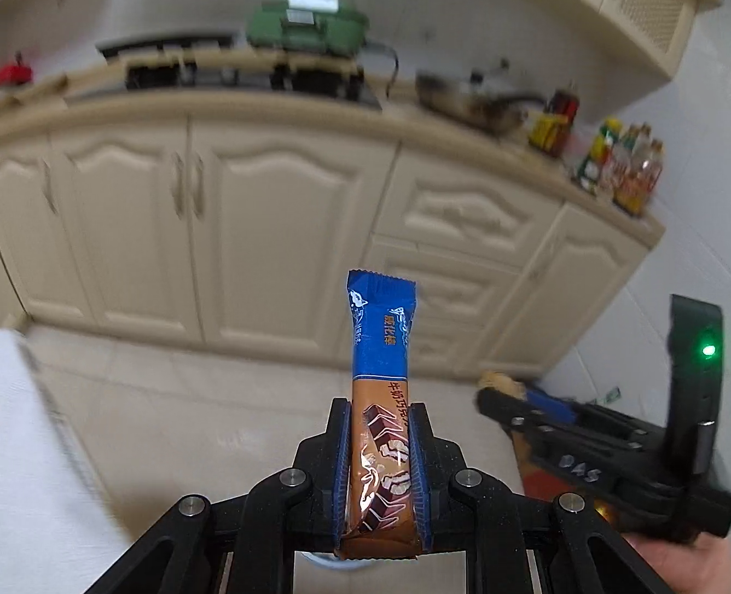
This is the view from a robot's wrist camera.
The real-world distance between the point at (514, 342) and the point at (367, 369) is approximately 91.9 centimeters.
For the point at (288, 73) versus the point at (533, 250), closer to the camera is the point at (288, 73).
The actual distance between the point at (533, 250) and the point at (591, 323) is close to 37.0 centimeters.
